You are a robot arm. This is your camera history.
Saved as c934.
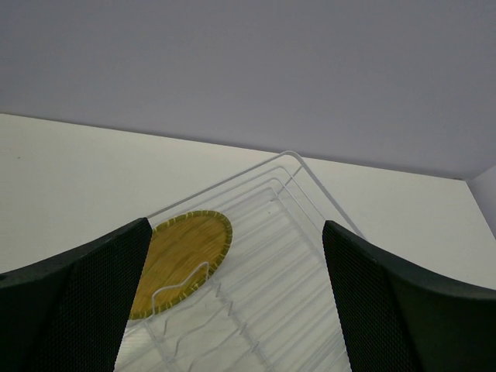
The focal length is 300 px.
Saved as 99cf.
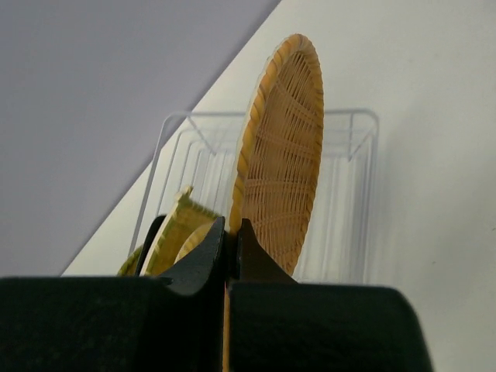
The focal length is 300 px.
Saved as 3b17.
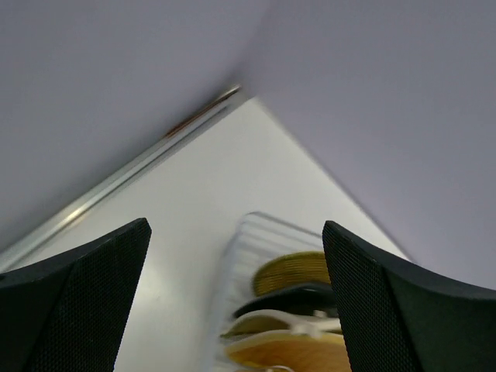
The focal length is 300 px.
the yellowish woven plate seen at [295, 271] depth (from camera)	39 centimetres
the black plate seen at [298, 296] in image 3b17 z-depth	33 centimetres
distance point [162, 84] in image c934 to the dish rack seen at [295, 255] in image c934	37 centimetres
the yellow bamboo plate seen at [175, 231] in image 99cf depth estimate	29 centimetres
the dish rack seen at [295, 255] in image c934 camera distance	55 centimetres
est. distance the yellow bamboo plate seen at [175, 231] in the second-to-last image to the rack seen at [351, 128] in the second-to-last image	34 centimetres
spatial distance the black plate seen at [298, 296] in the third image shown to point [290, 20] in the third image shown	42 centimetres
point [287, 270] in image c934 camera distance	53 centimetres
